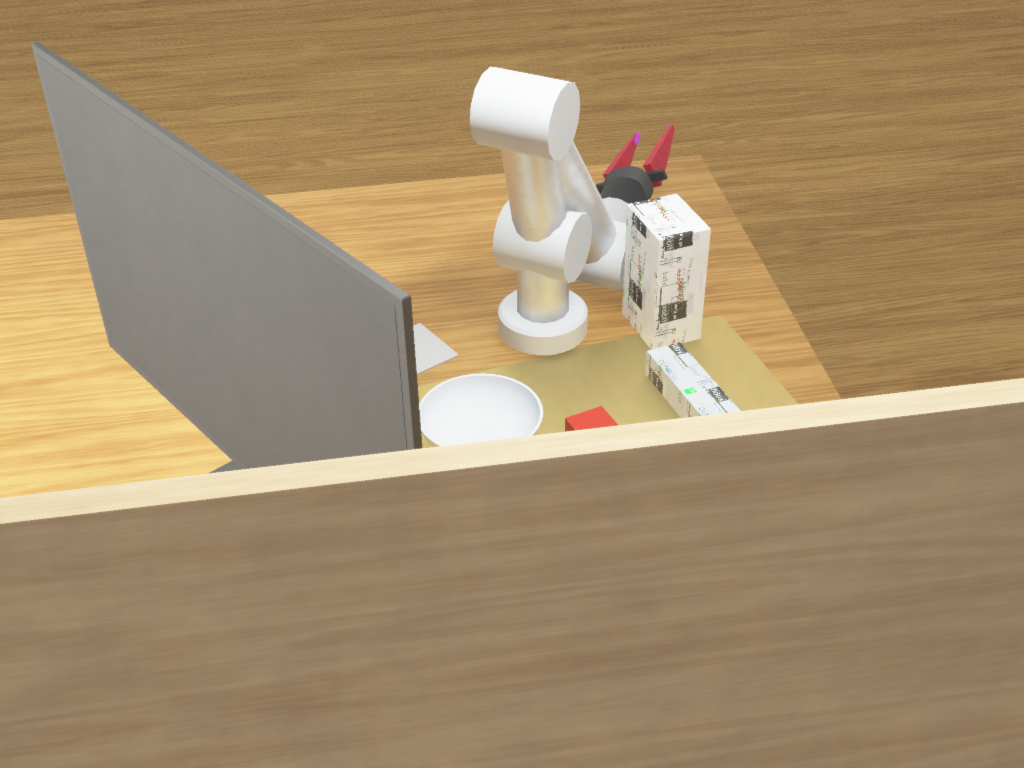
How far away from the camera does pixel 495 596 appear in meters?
0.756

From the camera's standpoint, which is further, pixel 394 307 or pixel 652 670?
pixel 394 307

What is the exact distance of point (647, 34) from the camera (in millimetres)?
4273

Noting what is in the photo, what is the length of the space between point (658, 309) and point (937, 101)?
268.0 centimetres

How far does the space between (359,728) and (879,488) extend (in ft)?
1.152

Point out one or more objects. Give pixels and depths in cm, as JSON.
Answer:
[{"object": "bowl", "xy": [479, 410], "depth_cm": 147.4}]

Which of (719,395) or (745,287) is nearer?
(719,395)

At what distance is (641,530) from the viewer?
0.742m

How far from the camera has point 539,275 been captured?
59.74 inches

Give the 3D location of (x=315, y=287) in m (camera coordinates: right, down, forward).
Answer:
(-0.149, -0.073, 0.981)

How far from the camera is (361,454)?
1047mm

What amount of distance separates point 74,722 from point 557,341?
34.78 inches

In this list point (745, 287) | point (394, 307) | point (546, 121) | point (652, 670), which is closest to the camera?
point (652, 670)

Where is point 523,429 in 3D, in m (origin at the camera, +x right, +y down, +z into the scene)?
(0.013, 0.051, 1.442)

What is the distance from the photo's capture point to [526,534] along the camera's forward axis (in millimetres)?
729

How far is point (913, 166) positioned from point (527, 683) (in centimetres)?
305.5

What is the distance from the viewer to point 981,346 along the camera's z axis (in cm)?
290.4

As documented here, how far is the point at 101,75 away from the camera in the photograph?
4086mm
